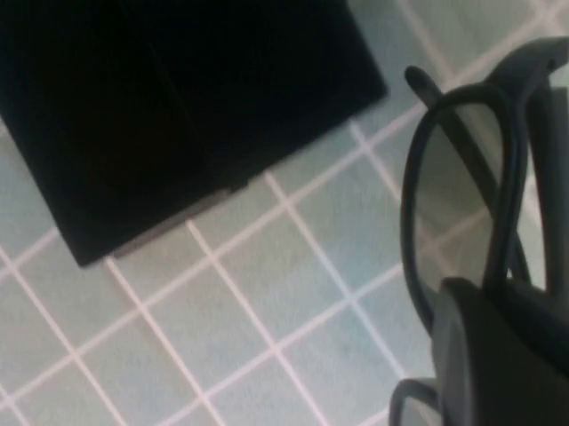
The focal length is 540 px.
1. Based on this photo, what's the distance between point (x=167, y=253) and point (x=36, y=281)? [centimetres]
Roughly 6.4 cm.
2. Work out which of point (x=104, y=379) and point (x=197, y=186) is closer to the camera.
point (x=197, y=186)
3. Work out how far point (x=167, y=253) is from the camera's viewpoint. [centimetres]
Point (x=167, y=253) sits about 25.2 cm away.
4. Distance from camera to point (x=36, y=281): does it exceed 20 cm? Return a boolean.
True
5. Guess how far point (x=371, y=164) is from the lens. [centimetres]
I'd estimate 24.2 cm.
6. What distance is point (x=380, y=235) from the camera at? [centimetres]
Its depth is about 24.5 cm.
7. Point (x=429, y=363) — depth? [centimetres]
24.8 cm or so.
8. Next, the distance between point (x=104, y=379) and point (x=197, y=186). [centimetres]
Around 11.4 cm, point to point.
